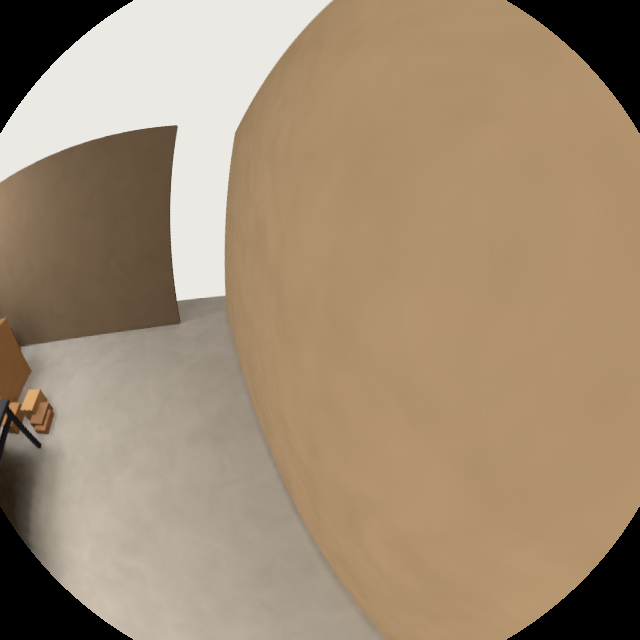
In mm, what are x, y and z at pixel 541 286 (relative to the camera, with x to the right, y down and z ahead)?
(247, -37, 159)

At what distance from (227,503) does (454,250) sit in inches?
86.41

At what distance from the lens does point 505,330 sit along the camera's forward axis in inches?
8.17

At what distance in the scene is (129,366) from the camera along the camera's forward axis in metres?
2.287

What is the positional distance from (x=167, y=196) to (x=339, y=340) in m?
3.303

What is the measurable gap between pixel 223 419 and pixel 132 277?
8.493 feet

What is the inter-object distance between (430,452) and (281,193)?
0.980 m

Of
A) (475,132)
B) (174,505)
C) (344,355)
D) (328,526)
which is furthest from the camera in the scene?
(174,505)

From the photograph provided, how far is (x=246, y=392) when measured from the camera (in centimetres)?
247.2

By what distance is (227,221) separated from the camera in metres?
2.937

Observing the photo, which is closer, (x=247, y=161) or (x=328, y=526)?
(x=328, y=526)

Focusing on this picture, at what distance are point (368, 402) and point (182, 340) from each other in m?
3.398

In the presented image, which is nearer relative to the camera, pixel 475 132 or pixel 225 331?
pixel 475 132

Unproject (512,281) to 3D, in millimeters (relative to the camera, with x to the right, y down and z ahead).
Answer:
(228, -46, 192)

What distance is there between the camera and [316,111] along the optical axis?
19.48 inches

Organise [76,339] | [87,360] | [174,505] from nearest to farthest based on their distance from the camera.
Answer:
[174,505], [87,360], [76,339]

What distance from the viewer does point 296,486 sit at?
124.1 centimetres

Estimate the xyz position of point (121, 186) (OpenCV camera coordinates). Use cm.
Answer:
(-275.8, -185.5, 181.1)

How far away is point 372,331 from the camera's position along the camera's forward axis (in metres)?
0.443

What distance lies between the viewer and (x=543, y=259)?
5.94 inches

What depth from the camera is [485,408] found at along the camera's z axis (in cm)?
23.2

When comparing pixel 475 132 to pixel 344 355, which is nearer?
pixel 475 132

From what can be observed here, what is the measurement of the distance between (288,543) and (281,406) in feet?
4.232
